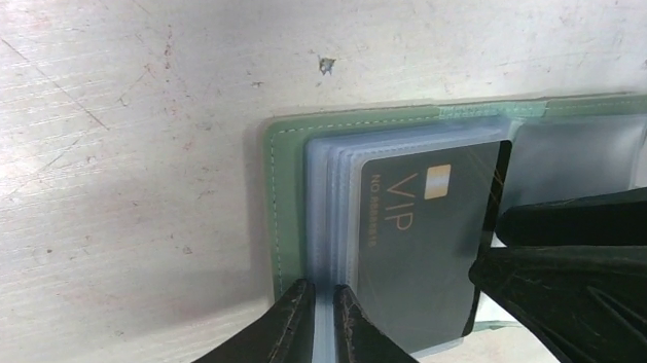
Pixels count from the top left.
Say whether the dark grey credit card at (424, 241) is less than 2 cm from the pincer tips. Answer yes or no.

No.

